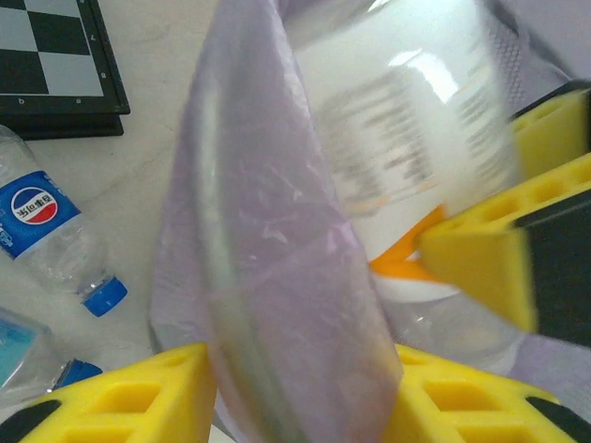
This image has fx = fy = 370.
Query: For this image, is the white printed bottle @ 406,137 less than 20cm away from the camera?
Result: Yes
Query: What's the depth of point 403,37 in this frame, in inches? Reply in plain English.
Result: Seen from the camera, point 403,37 lies at a depth of 3.5in.
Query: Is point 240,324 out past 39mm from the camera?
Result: Yes
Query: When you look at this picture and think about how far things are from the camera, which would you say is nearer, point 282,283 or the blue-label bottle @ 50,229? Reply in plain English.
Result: Measured from the camera, the closer of point 282,283 and the blue-label bottle @ 50,229 is point 282,283.
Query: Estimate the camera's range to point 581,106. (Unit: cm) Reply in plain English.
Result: From the lens, point 581,106 is about 13.0cm away.
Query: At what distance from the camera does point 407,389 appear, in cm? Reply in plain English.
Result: The camera is separated from point 407,389 by 6.6cm.
